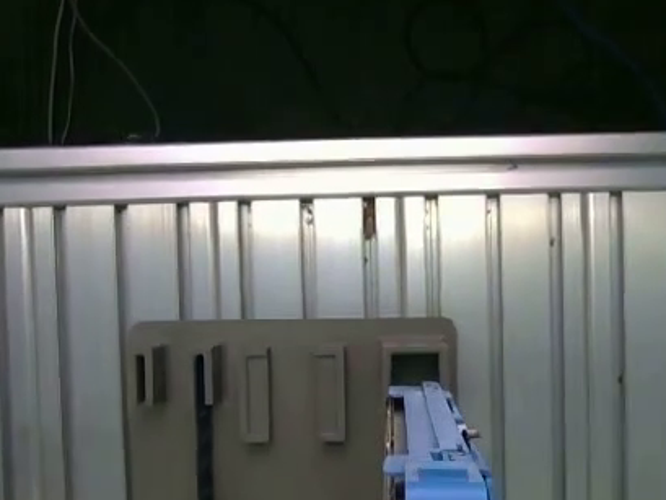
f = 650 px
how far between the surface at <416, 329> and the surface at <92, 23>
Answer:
114 cm
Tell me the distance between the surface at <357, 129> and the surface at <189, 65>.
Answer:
34 cm
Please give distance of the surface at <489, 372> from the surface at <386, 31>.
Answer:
97 cm
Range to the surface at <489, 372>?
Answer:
40 cm
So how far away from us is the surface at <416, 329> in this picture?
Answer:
40 cm
